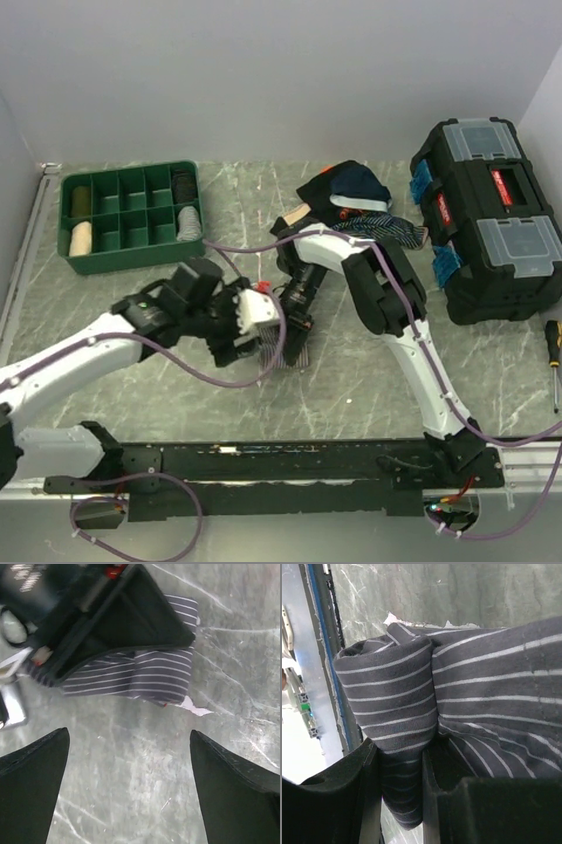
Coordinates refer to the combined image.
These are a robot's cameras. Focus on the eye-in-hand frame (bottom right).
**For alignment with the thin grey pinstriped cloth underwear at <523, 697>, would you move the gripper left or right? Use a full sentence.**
In the photo, the thin grey pinstriped cloth underwear at <523, 697> is found to the right of the gripper.

